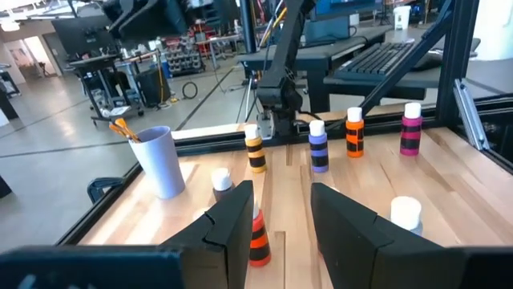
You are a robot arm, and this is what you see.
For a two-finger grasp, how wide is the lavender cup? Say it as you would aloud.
Seven centimetres
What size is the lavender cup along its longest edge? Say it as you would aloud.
Fourteen centimetres
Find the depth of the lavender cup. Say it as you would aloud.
Forty-eight centimetres
